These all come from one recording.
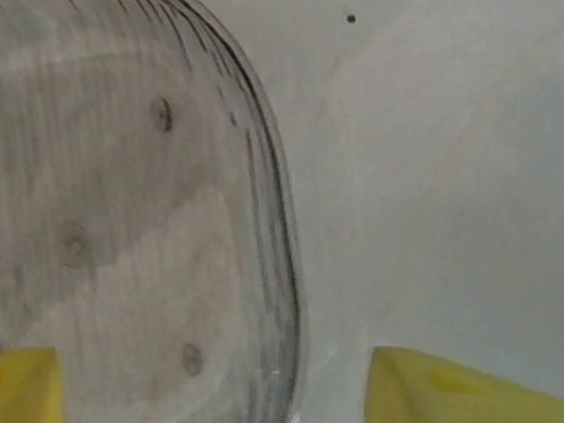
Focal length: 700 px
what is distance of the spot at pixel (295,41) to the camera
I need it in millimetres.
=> It's about 165mm away.
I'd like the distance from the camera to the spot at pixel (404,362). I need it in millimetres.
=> The spot at pixel (404,362) sits about 89mm away.
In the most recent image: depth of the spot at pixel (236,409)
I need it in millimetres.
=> 181mm.
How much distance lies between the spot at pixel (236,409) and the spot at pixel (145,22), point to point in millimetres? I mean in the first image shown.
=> Approximately 102mm.
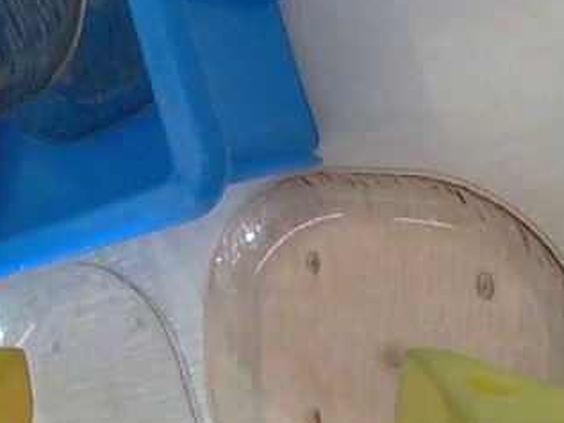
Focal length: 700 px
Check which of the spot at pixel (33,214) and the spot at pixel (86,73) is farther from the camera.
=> The spot at pixel (33,214), it's more distant.
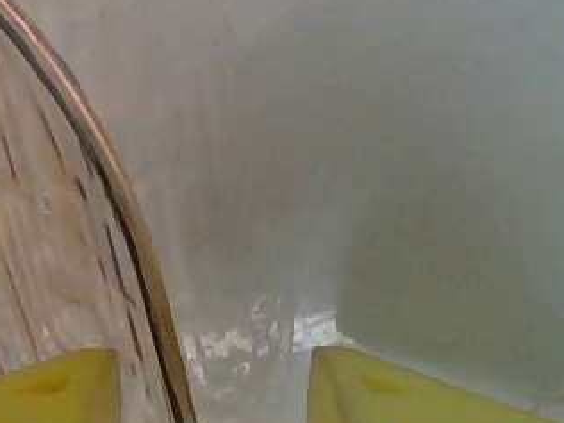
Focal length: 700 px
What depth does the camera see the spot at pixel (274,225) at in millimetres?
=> Around 98mm.
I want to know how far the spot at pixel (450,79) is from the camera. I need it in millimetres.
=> That's 82mm.
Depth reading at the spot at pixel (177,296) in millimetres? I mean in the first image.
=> Somewhere near 184mm.
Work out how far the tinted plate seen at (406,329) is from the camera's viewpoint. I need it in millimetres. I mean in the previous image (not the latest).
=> 269mm or so.
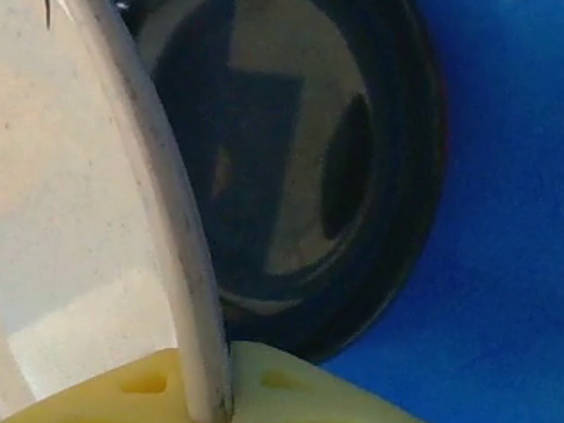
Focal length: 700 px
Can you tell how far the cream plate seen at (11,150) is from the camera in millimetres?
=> 137mm, roughly.
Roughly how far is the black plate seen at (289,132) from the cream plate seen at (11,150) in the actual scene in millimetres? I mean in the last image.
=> It's about 99mm.
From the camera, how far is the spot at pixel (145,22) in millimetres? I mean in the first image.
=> Around 178mm.
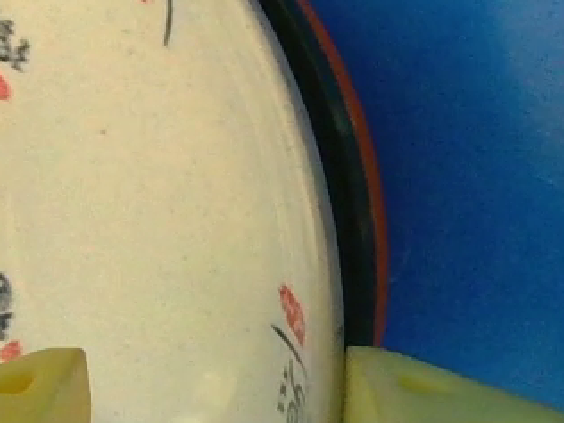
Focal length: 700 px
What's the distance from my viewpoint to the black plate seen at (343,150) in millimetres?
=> The camera is 102mm from the black plate seen at (343,150).
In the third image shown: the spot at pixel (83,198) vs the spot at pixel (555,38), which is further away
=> The spot at pixel (83,198) is further away.
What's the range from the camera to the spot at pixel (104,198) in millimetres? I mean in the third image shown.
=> Maybe 104mm.
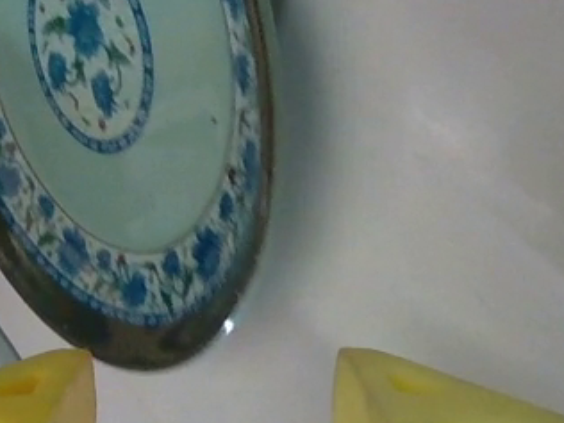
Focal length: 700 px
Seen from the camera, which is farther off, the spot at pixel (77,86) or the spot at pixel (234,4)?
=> The spot at pixel (77,86), I'd say.
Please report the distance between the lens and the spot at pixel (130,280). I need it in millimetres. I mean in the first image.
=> About 188mm from the camera.
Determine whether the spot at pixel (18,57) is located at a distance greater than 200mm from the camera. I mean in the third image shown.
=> No.
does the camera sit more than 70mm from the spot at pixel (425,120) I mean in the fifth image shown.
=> Yes.
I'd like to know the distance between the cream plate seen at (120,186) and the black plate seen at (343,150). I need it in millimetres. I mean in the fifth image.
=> I'd say 67mm.
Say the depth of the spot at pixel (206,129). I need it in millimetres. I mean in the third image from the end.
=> Around 237mm.
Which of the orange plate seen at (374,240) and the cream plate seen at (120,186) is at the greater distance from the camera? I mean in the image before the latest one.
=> The cream plate is more distant.
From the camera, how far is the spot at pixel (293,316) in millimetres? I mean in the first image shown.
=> About 174mm from the camera.
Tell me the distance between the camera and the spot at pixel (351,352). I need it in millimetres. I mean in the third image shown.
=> Close to 91mm.
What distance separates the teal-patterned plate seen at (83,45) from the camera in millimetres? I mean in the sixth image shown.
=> Approximately 164mm.
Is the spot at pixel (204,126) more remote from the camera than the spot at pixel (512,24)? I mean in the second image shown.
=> No.
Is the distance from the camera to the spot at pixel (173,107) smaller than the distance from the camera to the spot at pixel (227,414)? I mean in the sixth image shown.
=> Yes.
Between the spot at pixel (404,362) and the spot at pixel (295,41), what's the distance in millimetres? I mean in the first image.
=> It's about 97mm.
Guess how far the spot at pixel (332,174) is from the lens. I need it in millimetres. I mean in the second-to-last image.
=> Looks like 102mm.
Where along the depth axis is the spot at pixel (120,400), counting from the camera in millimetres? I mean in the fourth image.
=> The depth is 76mm.
